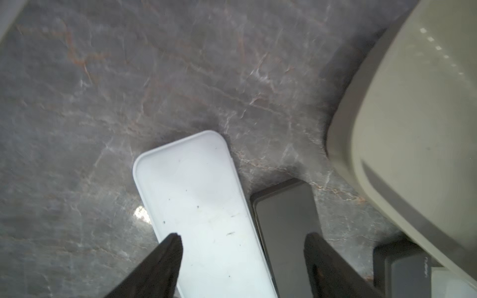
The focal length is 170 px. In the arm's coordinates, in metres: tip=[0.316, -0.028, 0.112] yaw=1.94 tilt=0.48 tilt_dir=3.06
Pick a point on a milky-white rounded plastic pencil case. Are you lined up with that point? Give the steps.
Milky-white rounded plastic pencil case: pixel (201, 201)
Spot straight below the gripper: (223, 197)
Gap right in the picture ≈ -0.021 m
Gap up in the picture ≈ -0.002 m
Picture right, in the arm's axes = (cos(yaw), sin(yaw)) = (cos(1.94), sin(1.94)) = (-0.361, 0.933)
Picture up, in the arm's axes = (-sin(yaw), cos(yaw)) = (-0.933, -0.361)
Move = gap right * picture right + gap up * picture up = -0.021 * (-0.361, 0.933) + (-0.002) * (-0.933, -0.361) = (0.009, -0.019) m
Goal = tip + move = (0.316, -0.028) + (0.009, -0.019) = (0.325, -0.047) m
Length of the move = sqrt(0.009^2 + (-0.019)^2) = 0.021 m
Lined up (within 0.02 m)? 0.021 >= 0.02, so no
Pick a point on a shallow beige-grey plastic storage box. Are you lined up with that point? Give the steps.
Shallow beige-grey plastic storage box: pixel (413, 129)
Spot straight below the gripper: (223, 197)
Gap right in the picture ≈ 0.279 m
Gap up in the picture ≈ 0.069 m
Picture right, in the arm's axes = (cos(yaw), sin(yaw)) = (cos(1.94), sin(1.94)) = (-0.361, 0.933)
Picture up, in the arm's axes = (-sin(yaw), cos(yaw)) = (-0.933, -0.361)
Move = gap right * picture right + gap up * picture up = 0.279 * (-0.361, 0.933) + 0.069 * (-0.933, -0.361) = (-0.165, 0.235) m
Goal = tip + move = (0.316, -0.028) + (-0.165, 0.235) = (0.151, 0.207) m
Length of the move = sqrt((-0.165)^2 + 0.235^2) = 0.287 m
Lined up (within 0.02 m)? 0.287 >= 0.02, so no
